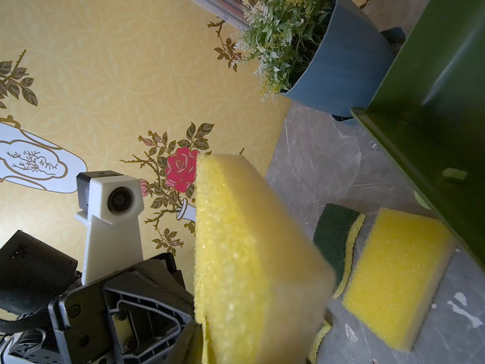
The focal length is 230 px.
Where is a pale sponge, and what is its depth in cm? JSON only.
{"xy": [409, 248], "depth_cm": 21.1}
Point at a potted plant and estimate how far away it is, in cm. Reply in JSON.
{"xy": [317, 45], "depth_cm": 29.7}
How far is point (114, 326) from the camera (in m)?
0.152
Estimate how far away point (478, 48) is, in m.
0.188
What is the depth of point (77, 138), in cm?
56.9
